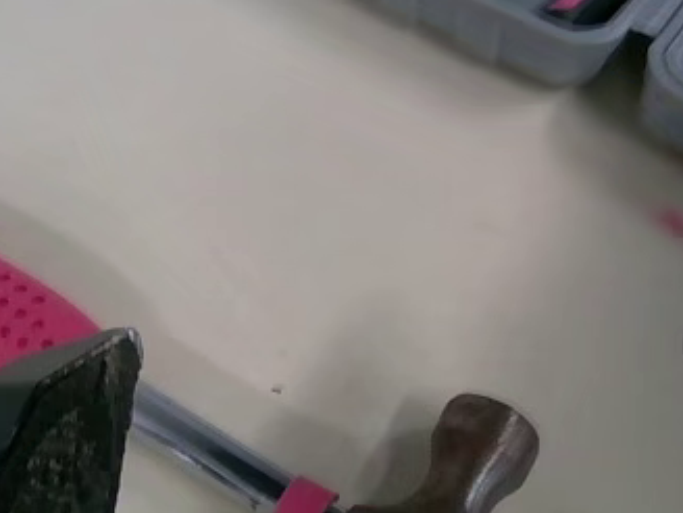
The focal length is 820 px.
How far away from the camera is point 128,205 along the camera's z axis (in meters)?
0.197

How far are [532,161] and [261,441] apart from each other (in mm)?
99

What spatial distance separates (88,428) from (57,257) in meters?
0.112

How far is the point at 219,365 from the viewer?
6.82 inches

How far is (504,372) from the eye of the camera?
0.573 feet

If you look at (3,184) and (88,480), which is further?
(3,184)

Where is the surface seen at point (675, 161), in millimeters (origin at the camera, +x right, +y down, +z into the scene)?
(86, -24, 210)

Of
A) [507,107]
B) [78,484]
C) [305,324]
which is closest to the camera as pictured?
[78,484]

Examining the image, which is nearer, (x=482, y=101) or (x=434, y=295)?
(x=434, y=295)

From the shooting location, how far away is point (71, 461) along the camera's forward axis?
0.078m

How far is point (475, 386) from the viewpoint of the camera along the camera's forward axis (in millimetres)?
173

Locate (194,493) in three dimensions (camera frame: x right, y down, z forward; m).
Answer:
(-0.028, 0.045, 0.154)

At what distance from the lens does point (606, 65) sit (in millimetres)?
229

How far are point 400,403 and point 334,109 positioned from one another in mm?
83

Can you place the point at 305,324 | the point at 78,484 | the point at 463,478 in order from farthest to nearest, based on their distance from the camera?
1. the point at 305,324
2. the point at 463,478
3. the point at 78,484

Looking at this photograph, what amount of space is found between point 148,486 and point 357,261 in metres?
0.068

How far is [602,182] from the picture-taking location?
20.5 centimetres

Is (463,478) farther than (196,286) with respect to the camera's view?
No

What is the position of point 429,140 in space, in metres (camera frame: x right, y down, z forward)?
(0.023, -0.029, 0.210)

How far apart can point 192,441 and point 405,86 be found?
0.113 m

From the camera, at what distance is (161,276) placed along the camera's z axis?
7.32 inches

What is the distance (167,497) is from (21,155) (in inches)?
3.92

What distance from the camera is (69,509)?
0.077 m
